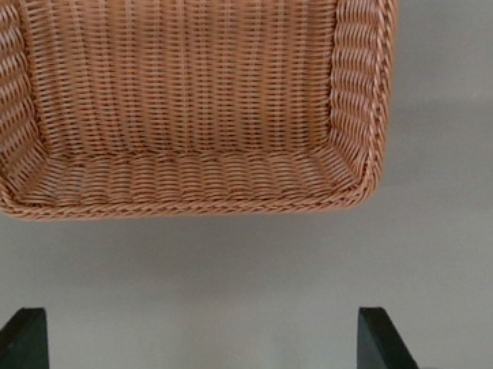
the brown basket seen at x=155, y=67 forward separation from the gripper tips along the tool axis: 31.9 cm.
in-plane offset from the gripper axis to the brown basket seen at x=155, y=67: Left: 6.3 cm, then up: 8.2 cm.
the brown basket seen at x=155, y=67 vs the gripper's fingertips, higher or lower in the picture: Higher.
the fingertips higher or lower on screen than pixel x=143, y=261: Lower.
